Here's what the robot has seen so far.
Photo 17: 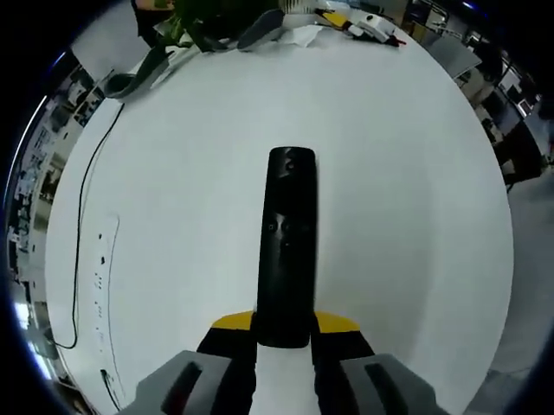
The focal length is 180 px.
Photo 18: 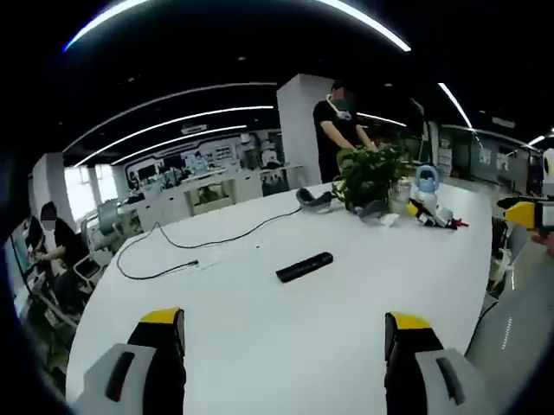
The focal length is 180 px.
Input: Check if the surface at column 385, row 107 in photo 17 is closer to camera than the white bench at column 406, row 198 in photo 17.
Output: No.
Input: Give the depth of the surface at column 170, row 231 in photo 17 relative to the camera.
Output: Looks like 14.6 cm.
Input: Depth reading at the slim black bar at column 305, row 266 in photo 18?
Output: 43.1 cm, roughly.
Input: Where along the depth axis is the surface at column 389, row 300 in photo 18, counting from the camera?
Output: Looks like 29.2 cm.
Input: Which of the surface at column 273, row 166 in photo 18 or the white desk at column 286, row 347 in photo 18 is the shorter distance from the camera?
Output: Looks like the white desk at column 286, row 347 in photo 18.
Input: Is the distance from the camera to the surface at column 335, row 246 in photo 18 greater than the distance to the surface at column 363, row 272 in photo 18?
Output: Yes.
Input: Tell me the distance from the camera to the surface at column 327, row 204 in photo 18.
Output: I'd estimate 78.3 cm.
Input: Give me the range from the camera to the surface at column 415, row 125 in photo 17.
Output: I'd say 16.3 cm.
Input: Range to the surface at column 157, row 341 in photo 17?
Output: Depth: 11.9 cm.
